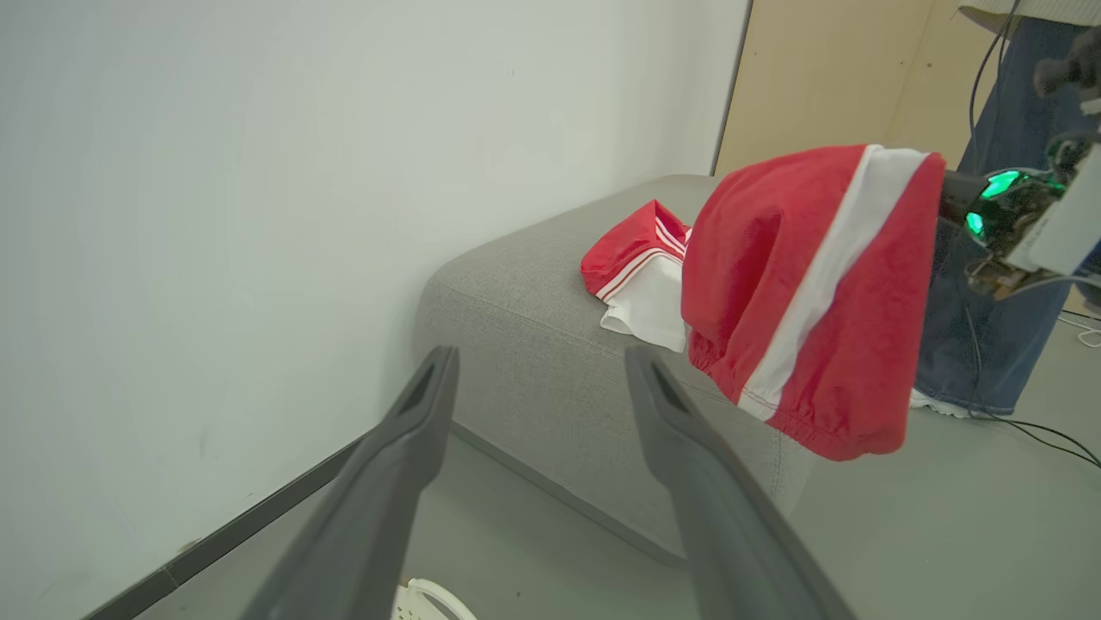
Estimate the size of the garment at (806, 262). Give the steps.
Actual size ≈ 17.5 cm
Endpoints: (782, 431), (824, 148)
Apparent size = √((824 − 782)² + (431 − 148)²) = 286 px
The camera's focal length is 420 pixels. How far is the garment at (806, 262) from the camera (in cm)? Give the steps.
Distance from the camera = focal length × actual size ÷ apparent size = 420 × 17.5 ÷ 286 = 25.7 cm
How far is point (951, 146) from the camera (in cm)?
133.8
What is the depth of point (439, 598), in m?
0.381
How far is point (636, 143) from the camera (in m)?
1.159
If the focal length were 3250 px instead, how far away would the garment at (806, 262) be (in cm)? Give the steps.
Distance from the camera = focal length × actual size ÷ apparent size = 3250 × 17.5 ÷ 286 = 198.9 cm
